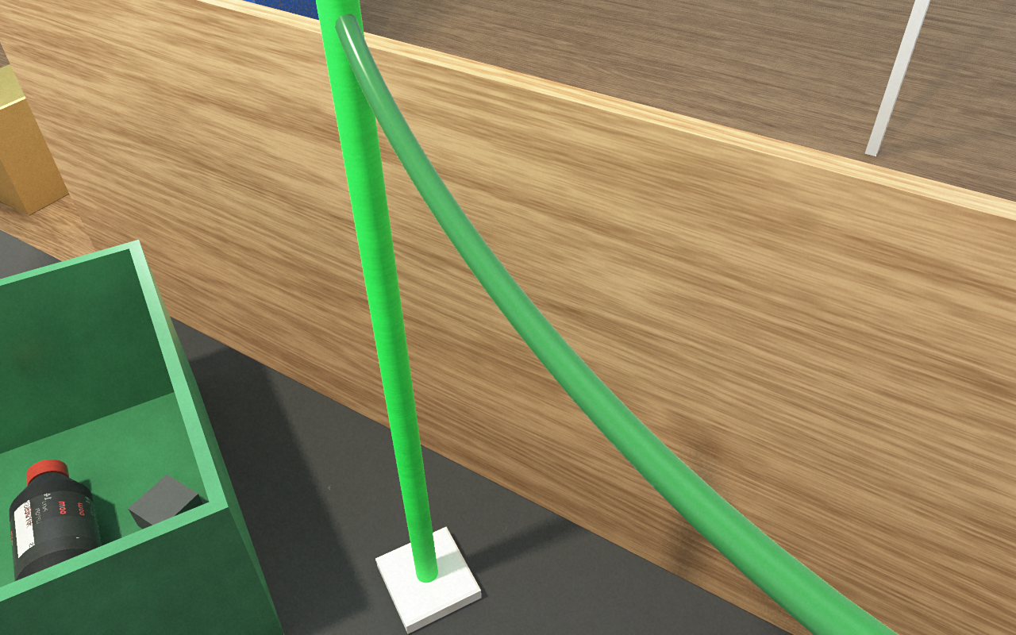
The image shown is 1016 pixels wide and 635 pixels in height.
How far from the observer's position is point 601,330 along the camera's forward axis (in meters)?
0.66

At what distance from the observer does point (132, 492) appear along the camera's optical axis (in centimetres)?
67.0

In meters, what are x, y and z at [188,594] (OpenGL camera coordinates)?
(-0.198, -0.172, -0.489)

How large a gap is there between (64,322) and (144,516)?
0.18 meters

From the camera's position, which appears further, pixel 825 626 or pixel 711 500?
pixel 711 500

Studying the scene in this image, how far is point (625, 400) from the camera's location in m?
0.69

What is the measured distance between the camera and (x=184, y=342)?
0.81 m

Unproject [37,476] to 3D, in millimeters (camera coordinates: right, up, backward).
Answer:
(-377, -128, -632)

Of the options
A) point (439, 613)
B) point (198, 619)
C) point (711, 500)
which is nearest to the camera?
point (711, 500)

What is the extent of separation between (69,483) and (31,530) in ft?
0.16

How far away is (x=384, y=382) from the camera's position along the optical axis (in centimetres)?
44.8

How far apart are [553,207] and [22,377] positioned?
0.47 meters

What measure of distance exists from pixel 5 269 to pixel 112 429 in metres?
0.32

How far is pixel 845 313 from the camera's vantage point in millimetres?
523

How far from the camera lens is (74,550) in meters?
0.57

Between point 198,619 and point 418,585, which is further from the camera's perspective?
point 418,585

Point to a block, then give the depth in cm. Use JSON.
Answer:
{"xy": [163, 502], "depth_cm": 63.3}

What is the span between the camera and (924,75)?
2.90 meters
